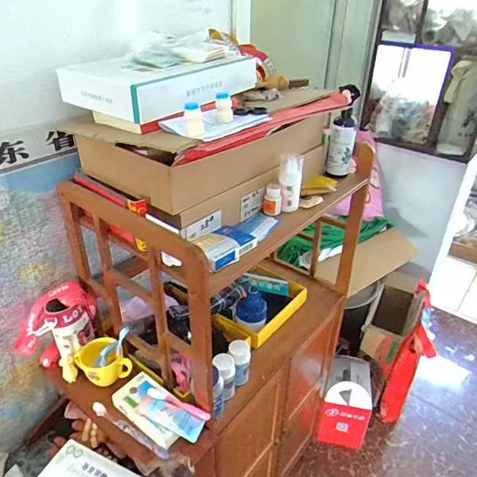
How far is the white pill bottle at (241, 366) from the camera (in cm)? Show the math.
Endpoints: (236, 339), (246, 383)
Physical span ≈ 10.0 cm
Span in the image = sqrt((246 - 236)^2 + (383 - 339)^2) = 45 px
Focal length ≈ 410 px
Distance = focal length * physical span / span in the image = 410 * 10.0 / 45 = 91.1 cm
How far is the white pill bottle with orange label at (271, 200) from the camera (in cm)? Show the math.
Endpoints: (274, 183), (271, 216)
Physical span ≈ 6.7 cm
Span in the image = sqrt((274 - 271)^2 + (216 - 183)^2) = 33 px
Distance = focal length * physical span / span in the image = 410 * 6.7 / 33 = 83.2 cm
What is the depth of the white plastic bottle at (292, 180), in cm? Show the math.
Endpoints: (291, 153), (287, 212)
Physical span ≈ 11.9 cm
Span in the image = sqrt((291 - 287)^2 + (212 - 153)^2) = 59 px
Distance = focal length * physical span / span in the image = 410 * 11.9 / 59 = 82.7 cm
